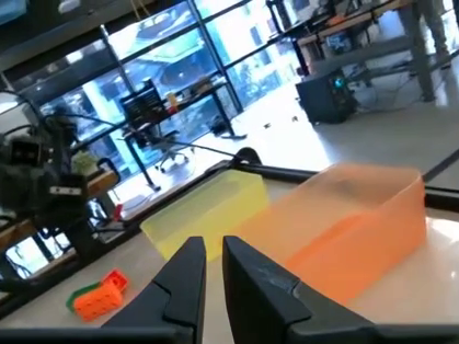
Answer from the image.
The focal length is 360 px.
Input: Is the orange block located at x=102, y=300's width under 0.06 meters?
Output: Yes
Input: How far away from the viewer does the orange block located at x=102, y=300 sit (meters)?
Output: 0.516
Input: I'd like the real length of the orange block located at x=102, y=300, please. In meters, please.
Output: 0.072
